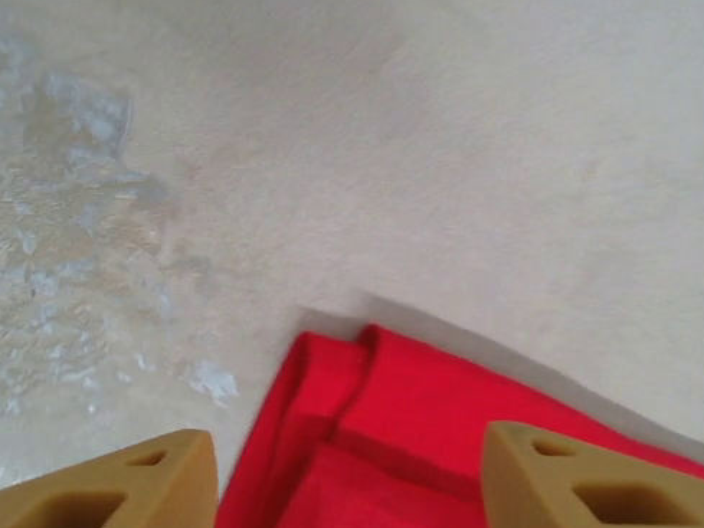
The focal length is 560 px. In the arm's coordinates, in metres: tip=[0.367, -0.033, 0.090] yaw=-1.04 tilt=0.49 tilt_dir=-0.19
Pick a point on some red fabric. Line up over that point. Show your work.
Red fabric: at (353, 492)
Where the gripper would land: (259, 338)
Offset right in the image ≈ 0.025 m
Offset up in the image ≈ -0.046 m
Image right, in the arm's axes = (cos(yaw), sin(yaw)) = (cos(-1.04), sin(-1.04)) = (0.506, -0.862)
Image up, in the arm's axes = (-sin(yaw), cos(yaw)) = (0.862, 0.506)
Move = offset right * image right + offset up * image up = 0.025 * (0.506, -0.862) + (-0.046) * (0.862, 0.506) = (-0.027, -0.045) m
Target = tip + move = (0.367, -0.033) + (-0.027, -0.045) = (0.340, -0.078) m
Length of the move = sqrt((-0.027)^2 + (-0.045)^2) = 0.052 m
Lined up to begin with (within 0.02 m)? 0.052 >= 0.02, so no
